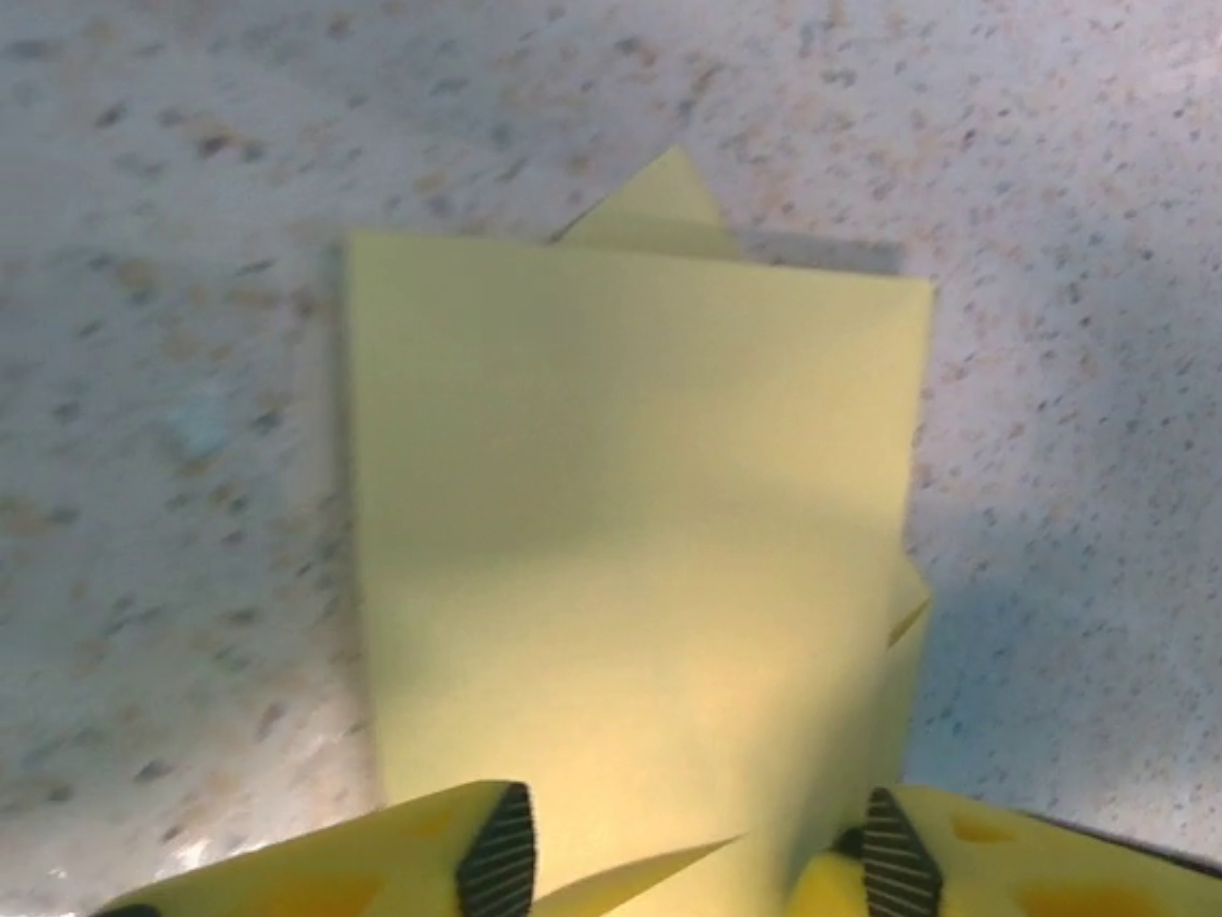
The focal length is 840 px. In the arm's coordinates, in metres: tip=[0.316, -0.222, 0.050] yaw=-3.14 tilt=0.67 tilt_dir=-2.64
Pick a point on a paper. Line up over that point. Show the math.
Paper: at (633, 461)
Spot straight below the gripper: (549, 705)
Offset right in the image ≈ 0.015 m
Offset up in the image ≈ 0.036 m
Image right, in the arm's axes = (cos(yaw), sin(yaw)) = (cos(-3.14), sin(-3.14)) = (-1.000, -0.002)
Image up, in the arm's axes = (-sin(yaw), cos(yaw)) = (0.002, -1.000)
Move = offset right × image right + offset up × image up = 0.015 × (-1.000, -0.002) + 0.036 × (0.002, -1.000) = (-0.015, -0.036) m
Target = tip + move = (0.316, -0.222) + (-0.015, -0.036) = (0.301, -0.258) m
Length of the move = √((-0.015)² + (-0.036)²) = 0.039 m
Lined up before the move (within 0.02 m)? 0.039 ≥ 0.02, so no
